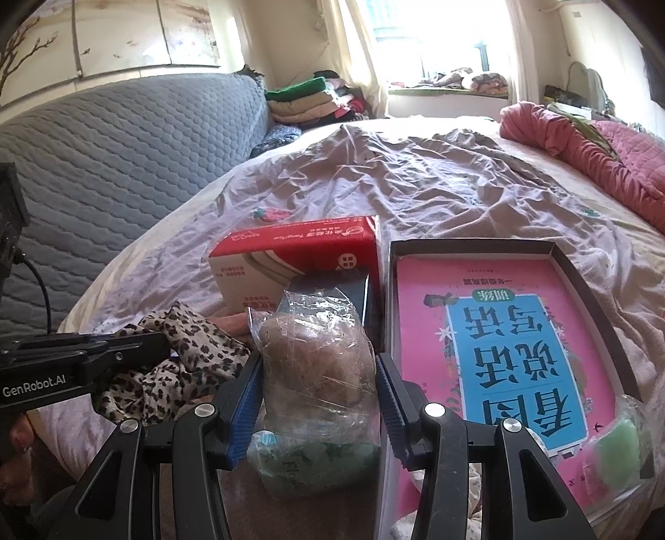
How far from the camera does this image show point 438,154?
2.212 feet

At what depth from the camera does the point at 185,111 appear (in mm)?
836

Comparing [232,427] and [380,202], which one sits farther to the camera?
[380,202]

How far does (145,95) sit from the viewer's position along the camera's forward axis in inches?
24.79

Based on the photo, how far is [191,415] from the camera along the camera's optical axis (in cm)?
6.6

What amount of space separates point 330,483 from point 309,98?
1.98 m

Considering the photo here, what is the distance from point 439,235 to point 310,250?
0.18m

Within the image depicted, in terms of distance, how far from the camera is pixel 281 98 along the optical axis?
1.60 metres

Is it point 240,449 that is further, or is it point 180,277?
point 180,277

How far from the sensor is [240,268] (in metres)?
0.26

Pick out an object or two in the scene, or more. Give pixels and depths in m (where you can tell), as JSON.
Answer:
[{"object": "grey quilted headboard", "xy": [110, 156], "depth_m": 0.516}, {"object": "dark-rimmed box", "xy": [562, 256]}, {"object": "pink book", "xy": [501, 339], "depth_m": 0.200}]

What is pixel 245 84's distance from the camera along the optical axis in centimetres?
135.4

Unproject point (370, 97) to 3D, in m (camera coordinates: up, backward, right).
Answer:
(1.633, -2.144, 0.369)

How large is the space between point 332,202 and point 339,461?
0.43 m

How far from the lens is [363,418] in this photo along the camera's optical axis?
9.4 centimetres

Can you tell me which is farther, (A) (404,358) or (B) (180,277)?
(B) (180,277)

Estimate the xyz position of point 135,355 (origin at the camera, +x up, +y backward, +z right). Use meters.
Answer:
(-0.045, -0.113, -0.109)

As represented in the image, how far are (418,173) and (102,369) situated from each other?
0.63 m
